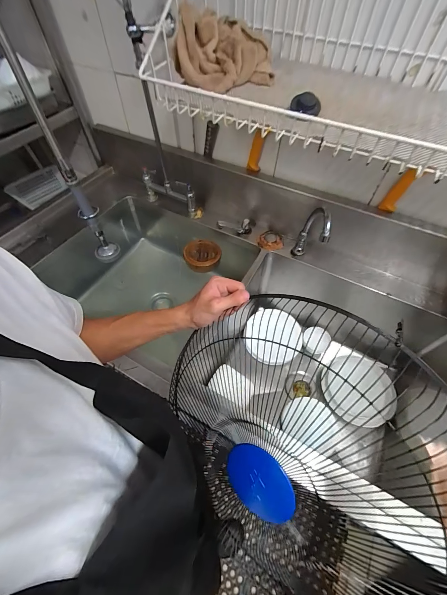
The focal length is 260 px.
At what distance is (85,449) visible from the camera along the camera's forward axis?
0.714ft

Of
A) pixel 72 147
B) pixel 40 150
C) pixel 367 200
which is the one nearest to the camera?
pixel 367 200

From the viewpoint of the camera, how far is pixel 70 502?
0.178 metres

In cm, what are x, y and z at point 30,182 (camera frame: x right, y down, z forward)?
(-94.5, -56.5, 127.0)

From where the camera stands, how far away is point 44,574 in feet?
0.475

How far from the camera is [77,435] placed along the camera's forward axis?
0.706 feet

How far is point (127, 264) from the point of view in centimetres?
115.8

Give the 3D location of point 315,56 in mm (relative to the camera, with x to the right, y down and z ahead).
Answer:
(210, -552, 591)

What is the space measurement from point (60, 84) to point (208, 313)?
111.7 centimetres

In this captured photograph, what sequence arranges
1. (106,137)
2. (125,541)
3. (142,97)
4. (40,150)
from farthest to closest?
(40,150), (106,137), (142,97), (125,541)

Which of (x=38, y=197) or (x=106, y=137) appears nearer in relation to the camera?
(x=106, y=137)

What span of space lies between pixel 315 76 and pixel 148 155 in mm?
627

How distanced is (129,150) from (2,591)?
1.169m

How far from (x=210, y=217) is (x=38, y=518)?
3.323ft

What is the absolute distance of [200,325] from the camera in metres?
0.423

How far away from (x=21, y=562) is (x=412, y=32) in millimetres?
873

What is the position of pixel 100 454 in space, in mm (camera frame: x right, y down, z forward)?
(-111, 141, 233)

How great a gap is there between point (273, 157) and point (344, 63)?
26.2 centimetres

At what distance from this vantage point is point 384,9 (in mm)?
495

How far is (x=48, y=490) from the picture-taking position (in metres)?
0.169

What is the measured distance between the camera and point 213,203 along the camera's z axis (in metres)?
1.004

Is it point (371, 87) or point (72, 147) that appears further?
point (72, 147)

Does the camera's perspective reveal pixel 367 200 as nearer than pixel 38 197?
Yes
